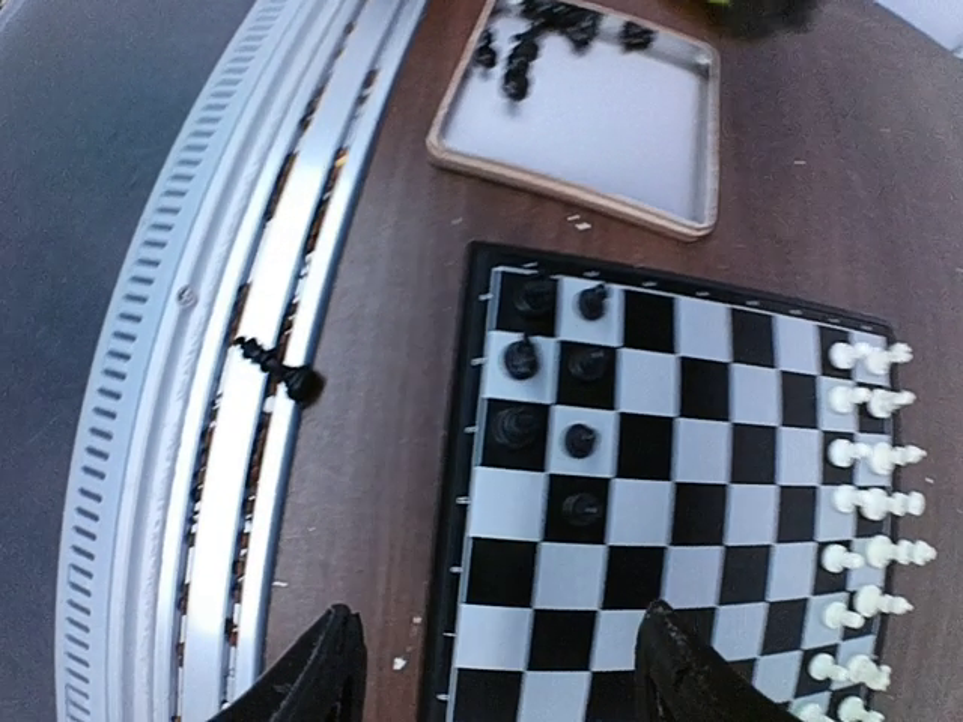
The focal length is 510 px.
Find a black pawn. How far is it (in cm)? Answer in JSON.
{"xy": [519, 357], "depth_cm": 23.1}
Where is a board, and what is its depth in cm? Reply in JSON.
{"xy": [710, 480], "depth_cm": 23.2}
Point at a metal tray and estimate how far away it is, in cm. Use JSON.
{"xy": [613, 134], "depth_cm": 29.2}
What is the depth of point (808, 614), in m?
0.22
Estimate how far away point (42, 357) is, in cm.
22.2
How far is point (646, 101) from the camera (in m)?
0.30
